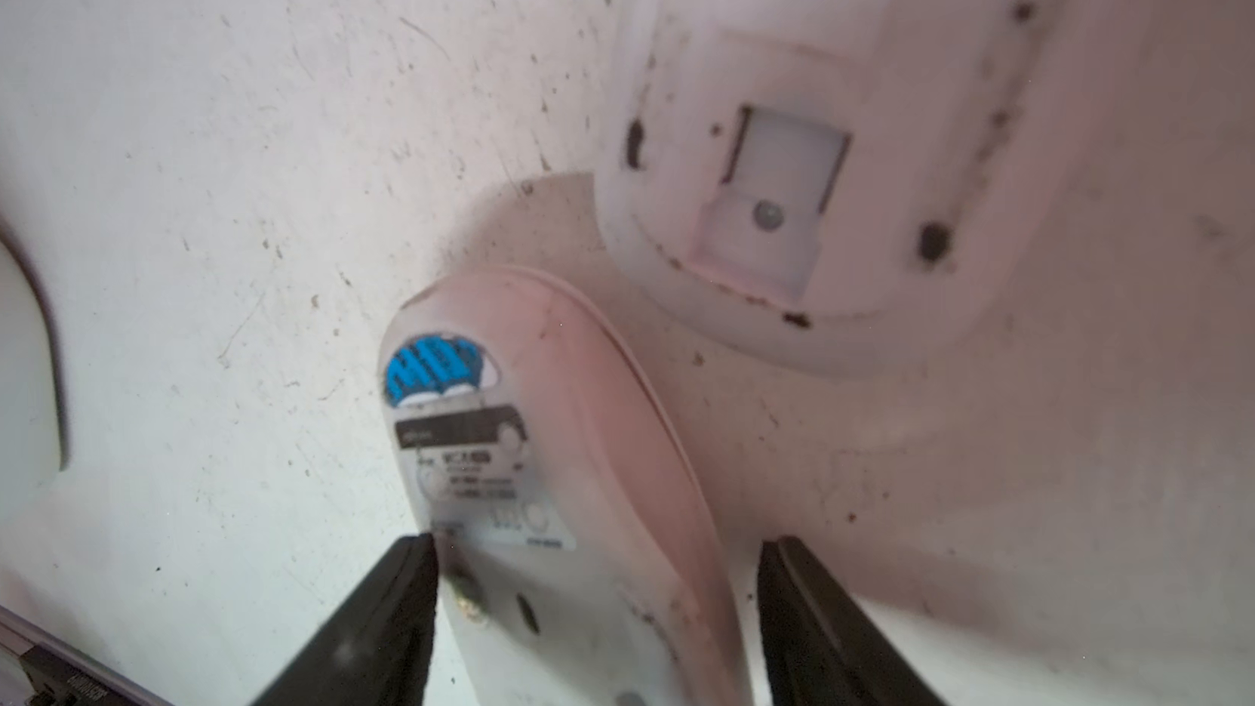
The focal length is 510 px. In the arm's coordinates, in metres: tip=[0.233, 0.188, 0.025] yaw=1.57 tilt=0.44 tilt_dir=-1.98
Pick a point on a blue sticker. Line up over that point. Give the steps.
Blue sticker: pixel (438, 368)
Going straight down, the gripper lands at: (610, 568)
Error right in the image ≈ -0.028 m
Error up in the image ≈ 0.037 m
Image right, in the arm's axes = (cos(yaw), sin(yaw)) = (cos(1.57), sin(1.57)) = (0.001, 1.000)
Image up, in the arm's axes = (-sin(yaw), cos(yaw)) = (-1.000, 0.001)
Move = error right · image right + error up · image up = -0.028 · (0.001, 1.000) + 0.037 · (-1.000, 0.001) = (-0.037, -0.028) m
Target = tip + move = (0.233, 0.188) + (-0.037, -0.028) = (0.196, 0.160) m
Length of the move = √((-0.037)² + (-0.028)²) = 0.046 m
Lined up to begin with (within 0.02 m)? 0.046 ≥ 0.02, so no
